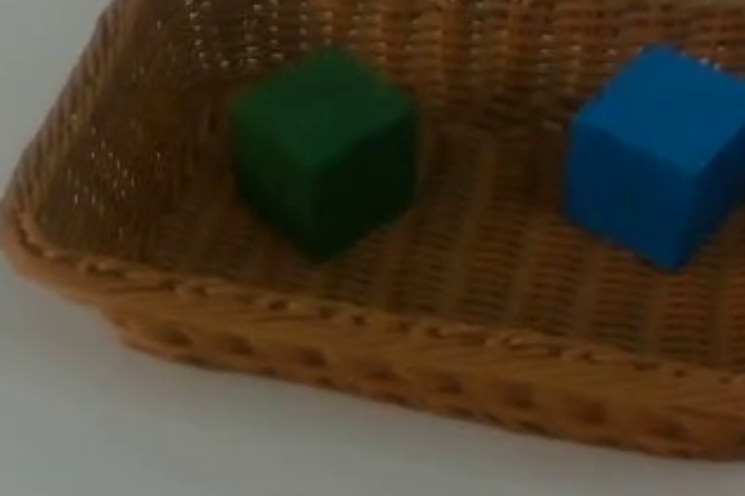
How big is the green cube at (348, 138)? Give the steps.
True size ~ 7.4 cm
Edge pixels: (243, 198), (411, 104)
Size in the image = sqrt((411 - 243)**2 + (198 - 104)**2) = 193 px
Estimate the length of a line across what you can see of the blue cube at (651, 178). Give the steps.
True size ~ 6.9 cm
Edge pixels: (623, 246), (701, 62)
Size in the image = sqrt((701 - 623)**2 + (246 - 62)**2) = 200 px
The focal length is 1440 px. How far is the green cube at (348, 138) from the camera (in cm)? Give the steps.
Depth = focal length * true size / size in the image = 1440 * 7.4 / 193 = 55.2 cm
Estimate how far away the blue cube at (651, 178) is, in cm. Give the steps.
Depth = focal length * true size / size in the image = 1440 * 6.9 / 200 = 49.7 cm
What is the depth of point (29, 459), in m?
0.494
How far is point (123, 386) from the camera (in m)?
0.513
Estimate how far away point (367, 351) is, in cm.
44.4
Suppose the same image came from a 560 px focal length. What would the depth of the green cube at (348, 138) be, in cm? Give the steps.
Depth = focal length * true size / size in the image = 560 * 7.4 / 193 = 21.5 cm
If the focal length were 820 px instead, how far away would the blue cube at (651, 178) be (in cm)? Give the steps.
Depth = focal length * true size / size in the image = 820 * 6.9 / 200 = 28.3 cm
